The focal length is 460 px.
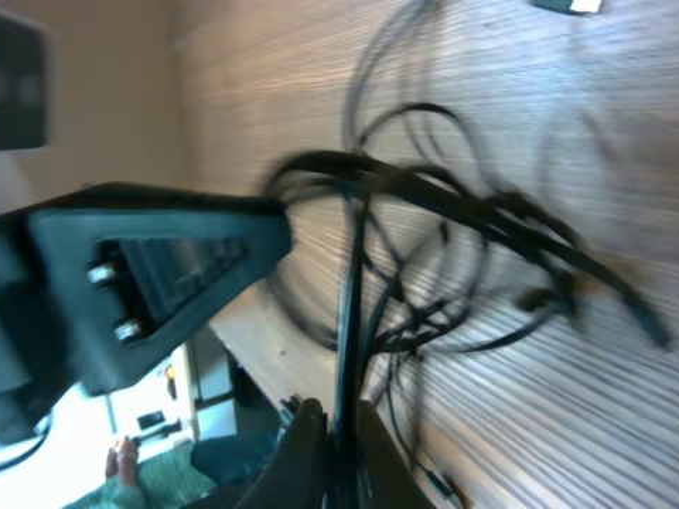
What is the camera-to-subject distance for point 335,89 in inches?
14.11

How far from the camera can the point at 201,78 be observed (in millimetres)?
658

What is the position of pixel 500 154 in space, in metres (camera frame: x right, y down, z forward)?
(0.083, -0.051, 0.236)

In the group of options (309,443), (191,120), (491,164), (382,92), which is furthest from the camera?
(191,120)

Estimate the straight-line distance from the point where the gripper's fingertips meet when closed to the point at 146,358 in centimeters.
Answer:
8.7

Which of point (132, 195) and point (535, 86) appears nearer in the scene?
point (132, 195)

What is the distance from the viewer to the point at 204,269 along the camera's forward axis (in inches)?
6.28

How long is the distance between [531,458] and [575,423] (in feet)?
0.14

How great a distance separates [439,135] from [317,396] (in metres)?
0.33

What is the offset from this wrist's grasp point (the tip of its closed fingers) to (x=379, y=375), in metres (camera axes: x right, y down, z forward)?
(0.033, 0.065, 0.285)

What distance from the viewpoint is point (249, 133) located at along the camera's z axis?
536mm

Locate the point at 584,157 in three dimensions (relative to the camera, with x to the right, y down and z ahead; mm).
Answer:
(107, -42, 198)

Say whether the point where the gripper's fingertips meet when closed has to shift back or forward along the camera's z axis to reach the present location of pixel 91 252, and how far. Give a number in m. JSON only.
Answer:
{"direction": "forward", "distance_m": 0.047}

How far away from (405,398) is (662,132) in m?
0.25

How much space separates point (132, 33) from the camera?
2.390 feet

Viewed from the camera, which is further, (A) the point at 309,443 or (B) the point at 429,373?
(B) the point at 429,373

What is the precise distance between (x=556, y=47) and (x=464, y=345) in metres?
0.17

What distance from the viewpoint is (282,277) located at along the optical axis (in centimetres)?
52.9

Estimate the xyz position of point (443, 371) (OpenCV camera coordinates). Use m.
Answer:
(0.070, 0.078, 0.308)

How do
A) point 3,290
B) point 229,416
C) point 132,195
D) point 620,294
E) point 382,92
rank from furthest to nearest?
point 229,416, point 382,92, point 620,294, point 132,195, point 3,290

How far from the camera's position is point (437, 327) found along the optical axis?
0.30 m

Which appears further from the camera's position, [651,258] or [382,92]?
[382,92]

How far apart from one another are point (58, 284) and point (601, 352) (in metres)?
0.22

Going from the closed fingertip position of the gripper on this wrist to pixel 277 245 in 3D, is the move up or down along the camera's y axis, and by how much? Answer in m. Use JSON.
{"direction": "up", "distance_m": 0.038}

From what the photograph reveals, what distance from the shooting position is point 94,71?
2.339 ft

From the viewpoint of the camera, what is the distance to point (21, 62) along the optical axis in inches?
6.11

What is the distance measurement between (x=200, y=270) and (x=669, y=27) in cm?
18.8
